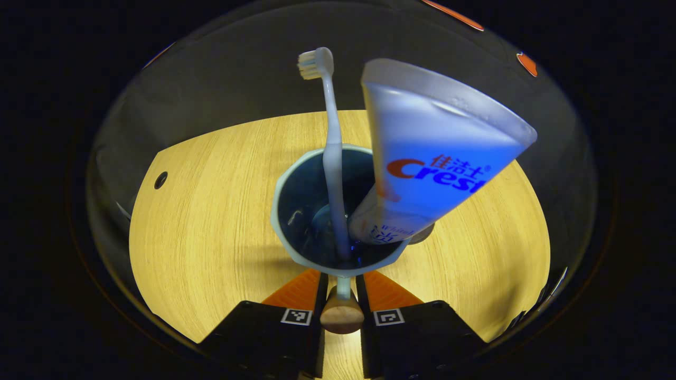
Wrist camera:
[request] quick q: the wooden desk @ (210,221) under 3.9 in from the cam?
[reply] no
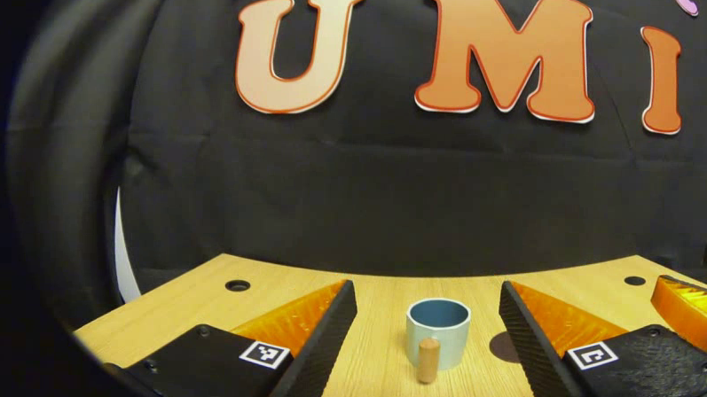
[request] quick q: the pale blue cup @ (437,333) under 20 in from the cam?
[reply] yes
